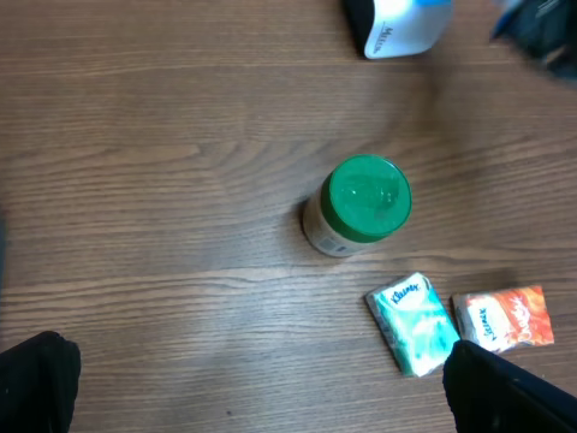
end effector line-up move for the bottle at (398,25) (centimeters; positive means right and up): [14.0, 7.4]
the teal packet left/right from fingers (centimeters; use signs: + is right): 13.1
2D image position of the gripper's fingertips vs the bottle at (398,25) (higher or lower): lower
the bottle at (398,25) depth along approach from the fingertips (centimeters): 36.7
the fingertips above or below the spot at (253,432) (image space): above
